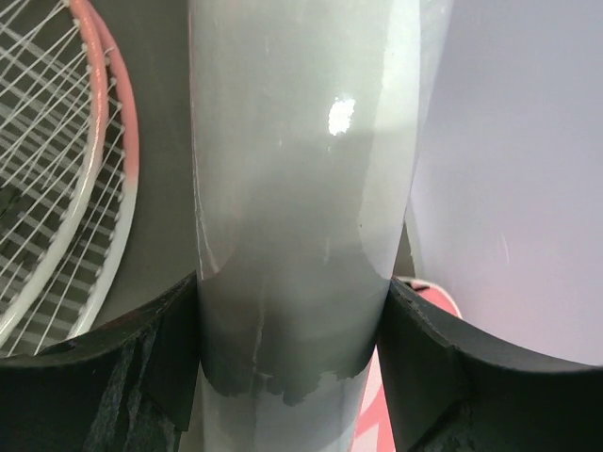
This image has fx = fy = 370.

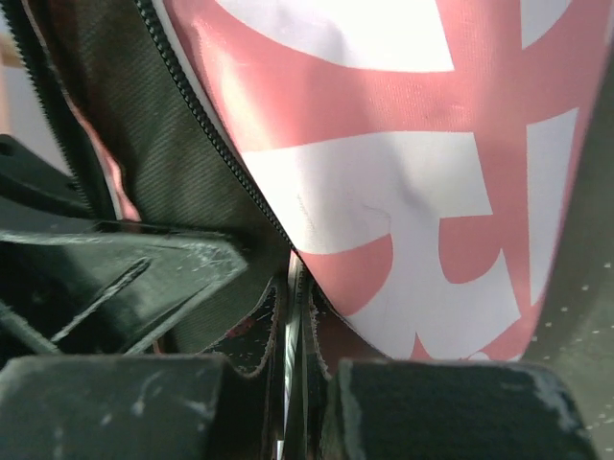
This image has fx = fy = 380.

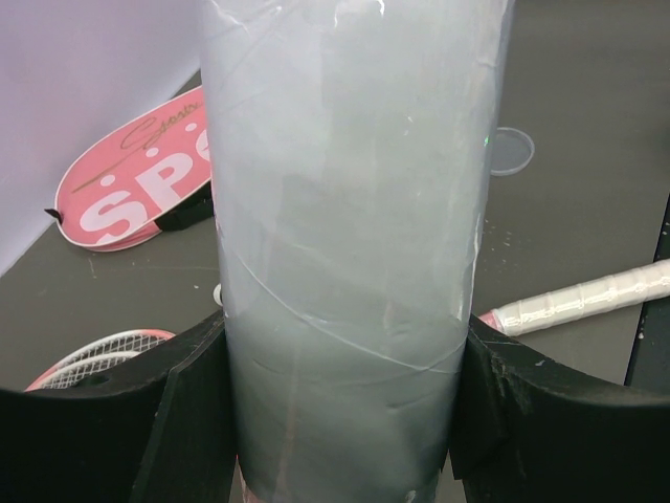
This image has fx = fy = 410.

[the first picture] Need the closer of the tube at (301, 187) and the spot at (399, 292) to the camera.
tube at (301, 187)

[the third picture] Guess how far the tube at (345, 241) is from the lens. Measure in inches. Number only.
2.8

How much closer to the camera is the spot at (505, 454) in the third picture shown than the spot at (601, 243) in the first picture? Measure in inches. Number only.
7.0

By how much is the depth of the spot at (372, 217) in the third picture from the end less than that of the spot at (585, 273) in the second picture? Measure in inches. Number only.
3.5

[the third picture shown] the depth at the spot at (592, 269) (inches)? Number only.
13.9

